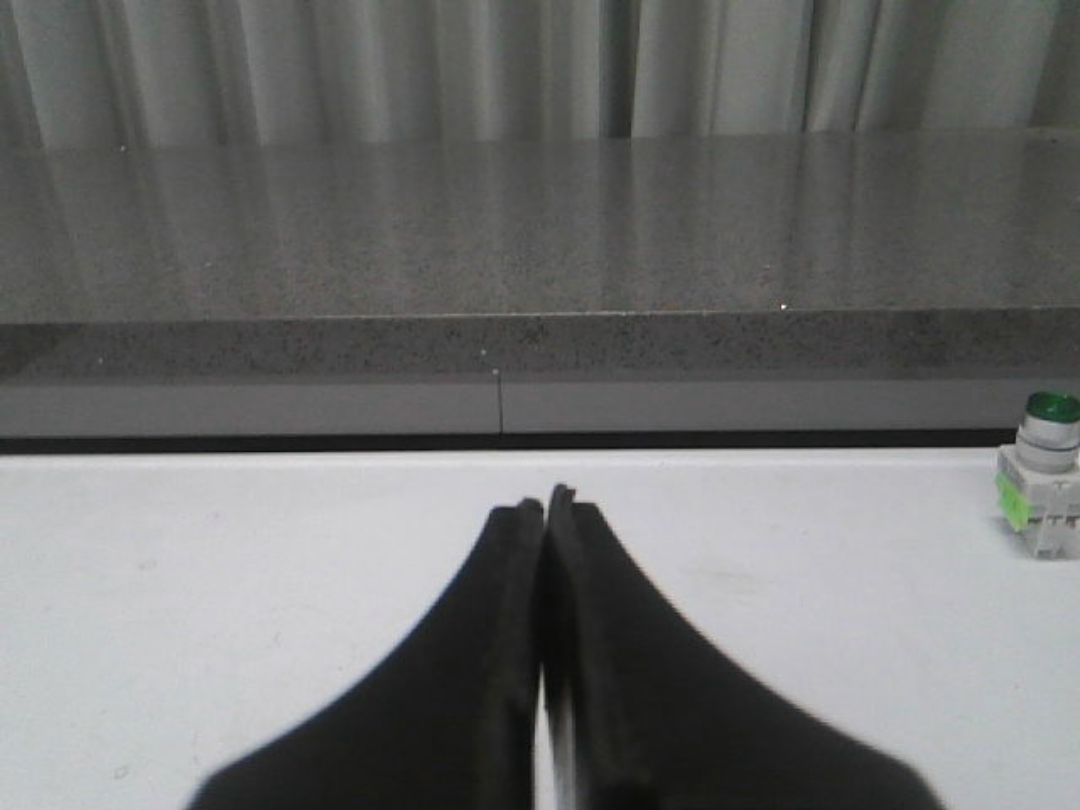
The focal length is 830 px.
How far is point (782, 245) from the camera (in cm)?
61.1
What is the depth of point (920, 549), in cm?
43.8
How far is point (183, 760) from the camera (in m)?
0.336
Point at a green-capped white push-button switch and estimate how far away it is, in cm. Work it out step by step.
Position in the image: (1047, 475)
Edge pixels: (1038, 394), (1038, 556)
Size in pixels = 556 - 394 = 162 px
Actual size ≈ 8.4 cm
Distance from the camera = focal length · actual size / size in pixels = 830 · 8.4 / 162 = 43.0 cm
